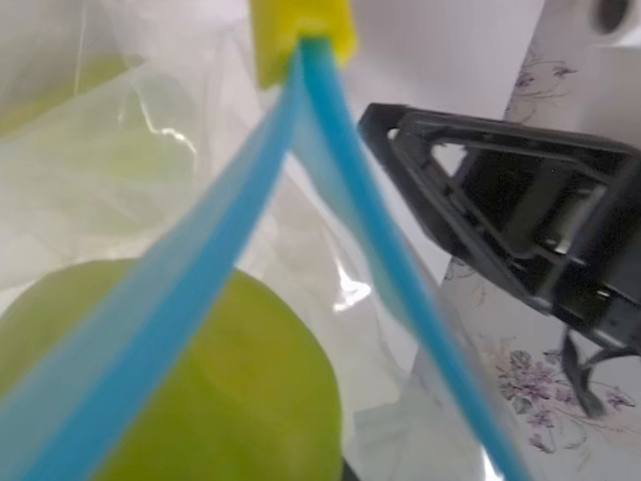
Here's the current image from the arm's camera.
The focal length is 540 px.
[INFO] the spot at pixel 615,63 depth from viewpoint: 270 millimetres
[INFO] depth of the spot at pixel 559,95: 794 millimetres
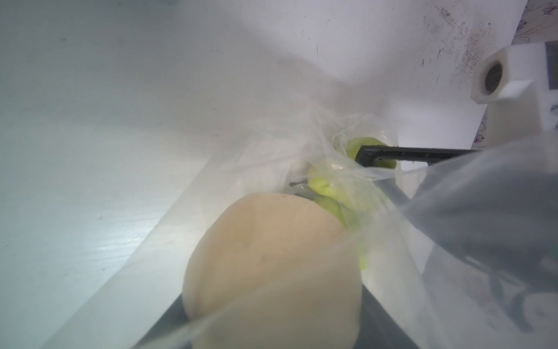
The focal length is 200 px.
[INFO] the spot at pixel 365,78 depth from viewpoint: 223 millimetres
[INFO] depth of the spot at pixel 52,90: 109 millimetres
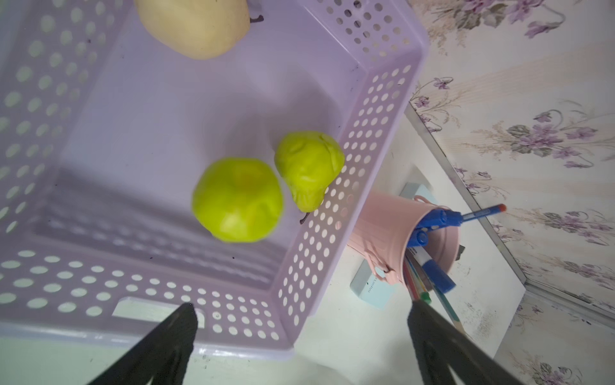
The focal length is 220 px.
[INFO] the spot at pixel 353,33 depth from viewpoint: 245 millimetres
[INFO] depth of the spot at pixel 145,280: 200 millimetres
